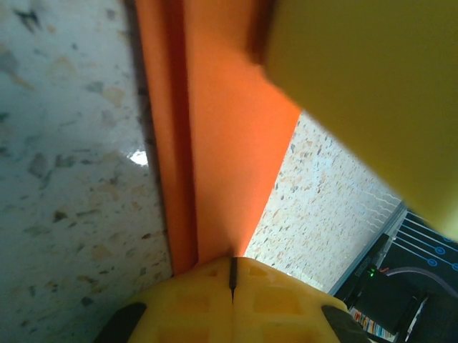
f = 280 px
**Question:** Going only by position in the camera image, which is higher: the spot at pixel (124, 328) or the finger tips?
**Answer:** The finger tips.

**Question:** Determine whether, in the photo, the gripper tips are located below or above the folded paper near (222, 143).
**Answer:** Below.

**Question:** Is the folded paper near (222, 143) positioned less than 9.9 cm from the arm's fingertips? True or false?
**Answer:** True.

